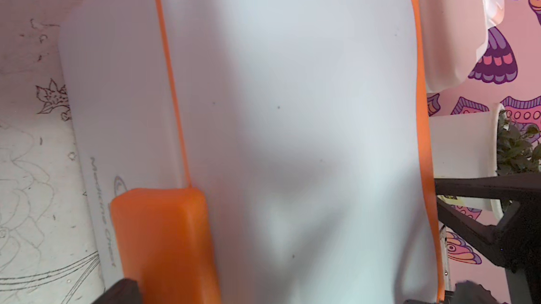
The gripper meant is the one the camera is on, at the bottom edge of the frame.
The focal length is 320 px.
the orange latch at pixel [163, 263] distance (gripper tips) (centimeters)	4.1
